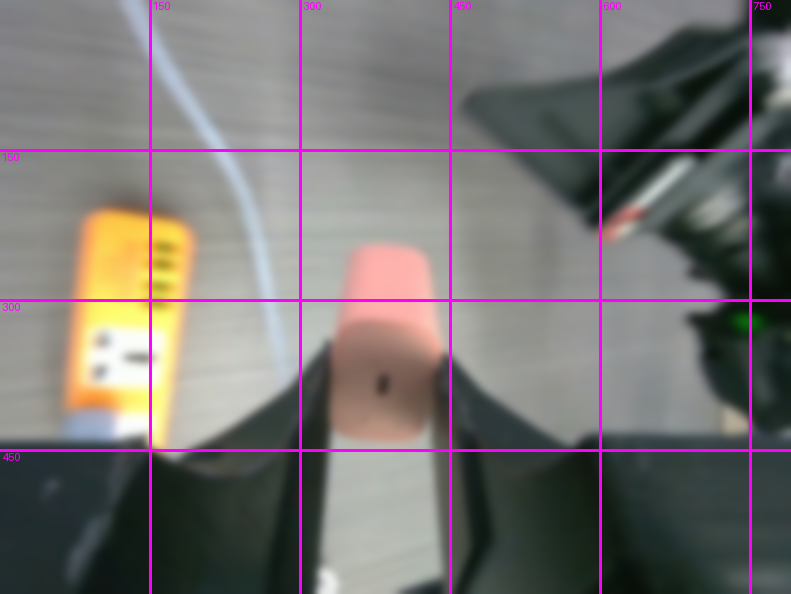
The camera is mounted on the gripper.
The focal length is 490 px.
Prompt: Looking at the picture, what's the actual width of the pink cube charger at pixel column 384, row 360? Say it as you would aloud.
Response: One inch

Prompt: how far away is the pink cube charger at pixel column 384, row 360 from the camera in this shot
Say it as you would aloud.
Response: Five inches

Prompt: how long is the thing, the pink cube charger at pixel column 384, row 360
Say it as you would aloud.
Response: Two inches

